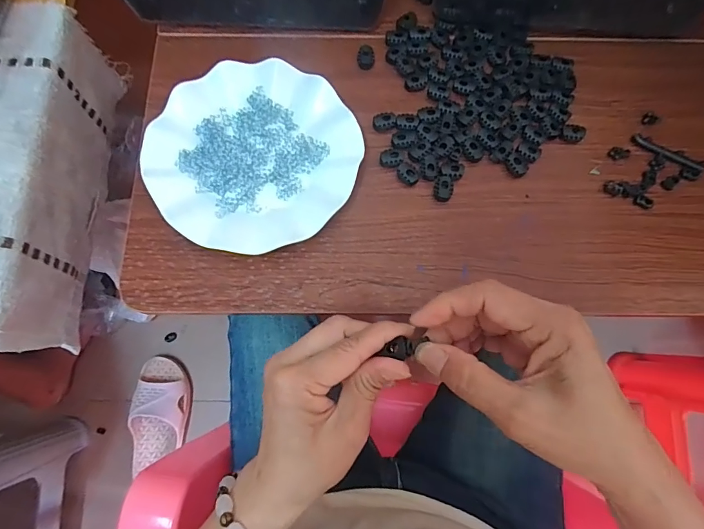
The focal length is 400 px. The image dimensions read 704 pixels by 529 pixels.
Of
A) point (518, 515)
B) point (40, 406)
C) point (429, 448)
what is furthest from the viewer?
point (40, 406)

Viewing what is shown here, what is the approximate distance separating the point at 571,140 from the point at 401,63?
0.592 ft

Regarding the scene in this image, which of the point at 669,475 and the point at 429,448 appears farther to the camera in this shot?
the point at 429,448

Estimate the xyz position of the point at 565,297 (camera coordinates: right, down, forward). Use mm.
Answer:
(180, 28, 341)

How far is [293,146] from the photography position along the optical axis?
37.5 centimetres

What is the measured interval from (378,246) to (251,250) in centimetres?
11.1

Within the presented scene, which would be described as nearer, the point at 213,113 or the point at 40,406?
the point at 213,113

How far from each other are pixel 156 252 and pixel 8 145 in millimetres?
206

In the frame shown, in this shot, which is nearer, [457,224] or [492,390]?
[492,390]

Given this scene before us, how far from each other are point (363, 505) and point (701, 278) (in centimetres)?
35.1

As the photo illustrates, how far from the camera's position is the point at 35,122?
0.41 m

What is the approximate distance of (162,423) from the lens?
77.7cm

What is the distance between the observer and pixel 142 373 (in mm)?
794

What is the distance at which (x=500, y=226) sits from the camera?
0.37 meters

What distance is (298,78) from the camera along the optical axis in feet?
1.24

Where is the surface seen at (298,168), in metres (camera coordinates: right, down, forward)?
(-0.049, -0.088, 0.370)

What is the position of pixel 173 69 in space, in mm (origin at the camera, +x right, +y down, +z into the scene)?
(-182, -198, 411)

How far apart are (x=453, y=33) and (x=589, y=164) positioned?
0.19 meters

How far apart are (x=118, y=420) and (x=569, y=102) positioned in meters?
0.91

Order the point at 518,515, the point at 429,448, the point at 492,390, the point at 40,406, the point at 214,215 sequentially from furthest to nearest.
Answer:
1. the point at 40,406
2. the point at 429,448
3. the point at 518,515
4. the point at 214,215
5. the point at 492,390

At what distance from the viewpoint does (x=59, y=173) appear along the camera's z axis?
0.44 m

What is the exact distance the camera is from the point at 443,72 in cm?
39.7

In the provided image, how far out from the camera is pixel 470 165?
15.23 inches
